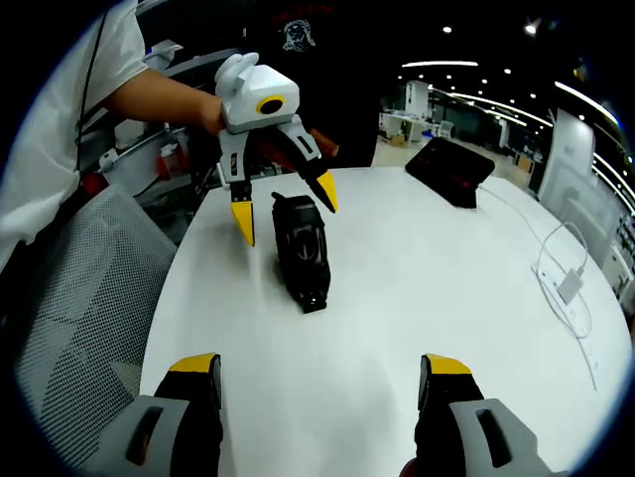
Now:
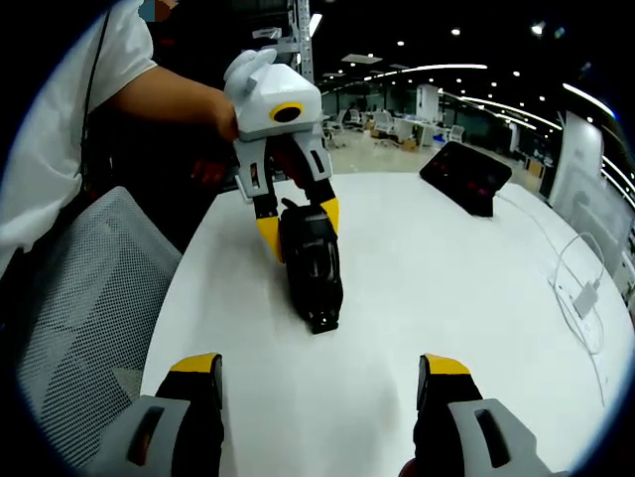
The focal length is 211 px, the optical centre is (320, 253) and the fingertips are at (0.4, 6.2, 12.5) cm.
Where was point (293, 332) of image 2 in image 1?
[285, 319]
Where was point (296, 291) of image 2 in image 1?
[287, 273]
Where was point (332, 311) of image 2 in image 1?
[321, 292]
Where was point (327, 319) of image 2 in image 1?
[317, 299]
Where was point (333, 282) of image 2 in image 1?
[321, 265]
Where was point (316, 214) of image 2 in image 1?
[304, 203]
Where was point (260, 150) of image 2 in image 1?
[242, 141]
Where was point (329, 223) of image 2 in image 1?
[317, 211]
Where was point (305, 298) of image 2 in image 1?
[295, 279]
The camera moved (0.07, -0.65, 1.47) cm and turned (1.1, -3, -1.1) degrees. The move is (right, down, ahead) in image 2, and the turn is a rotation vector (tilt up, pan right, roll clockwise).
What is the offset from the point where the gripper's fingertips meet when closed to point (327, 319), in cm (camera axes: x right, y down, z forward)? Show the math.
Same point in image 1: (317, 299)
Lens distortion: too large to triangulate
Depth ≈ 17.8 cm
Right of the camera ≈ 0.7 cm
Down from the camera ≈ 5.8 cm
From the fingertips = (right, down, depth) - fingertips = (0.7, 5.8, 17.8) - (0.4, 6.2, 12.5) = (0.3, -0.4, 5.3) cm
Between the fingers? no
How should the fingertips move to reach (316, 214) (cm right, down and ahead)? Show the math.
Same point in image 1: (304, 203)
Lens distortion: small
With the camera's turn undone = (304, 203) rotated by (-1.1, 3, 1.1) degrees = (316, 207)
Disparity in y = 207 - 214 = -7 px, too small to triangulate
Depth ≈ 17.2 cm
Right of the camera = (x - centre x) · depth / focal length = (316 - 320) · 17.2 / 211 = -0.3 cm
Down from the camera = (y - centre y) · depth / focal length = (214 - 253) · 17.2 / 211 = -3.2 cm
From the fingertips = (right, down, depth) - fingertips = (-0.3, -3.2, 17.2) - (0.4, 6.2, 12.5) = (-0.7, -9.4, 4.7) cm
Between the fingers? no
